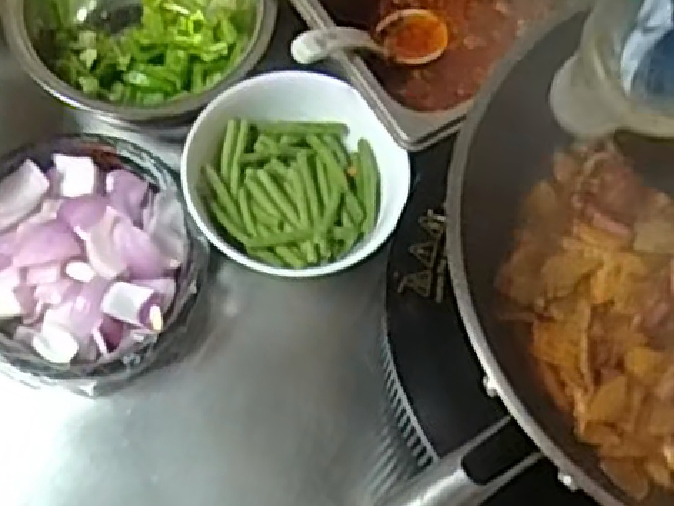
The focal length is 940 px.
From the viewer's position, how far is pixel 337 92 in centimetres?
66.0

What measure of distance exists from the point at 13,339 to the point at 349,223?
23.3 cm

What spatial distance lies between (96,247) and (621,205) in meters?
0.323

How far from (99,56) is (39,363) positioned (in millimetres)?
243

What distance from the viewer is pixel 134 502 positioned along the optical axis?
587 mm

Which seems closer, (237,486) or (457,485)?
(457,485)

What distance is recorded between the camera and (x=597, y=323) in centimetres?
54.7

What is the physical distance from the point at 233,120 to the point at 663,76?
30.7cm

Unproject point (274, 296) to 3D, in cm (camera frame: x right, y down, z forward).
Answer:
(-4.3, 3.0, 64.4)

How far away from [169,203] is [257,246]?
6.6 centimetres

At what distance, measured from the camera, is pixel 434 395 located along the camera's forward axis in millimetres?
548

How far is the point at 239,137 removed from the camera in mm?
638

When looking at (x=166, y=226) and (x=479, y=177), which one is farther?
(x=166, y=226)

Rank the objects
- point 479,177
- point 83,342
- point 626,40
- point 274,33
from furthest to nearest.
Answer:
point 274,33 > point 83,342 > point 479,177 > point 626,40

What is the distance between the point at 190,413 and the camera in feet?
2.040

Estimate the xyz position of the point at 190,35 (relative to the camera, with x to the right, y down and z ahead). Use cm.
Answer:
(-11.1, -16.3, 71.7)

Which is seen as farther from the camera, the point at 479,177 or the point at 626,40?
the point at 479,177

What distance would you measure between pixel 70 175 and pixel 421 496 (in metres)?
0.347

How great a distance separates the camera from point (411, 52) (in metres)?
0.689

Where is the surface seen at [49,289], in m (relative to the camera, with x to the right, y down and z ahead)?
(-0.188, 0.023, 0.596)

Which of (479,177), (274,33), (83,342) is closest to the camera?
(479,177)

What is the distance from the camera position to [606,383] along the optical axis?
523mm

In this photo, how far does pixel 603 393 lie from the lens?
1.709 ft
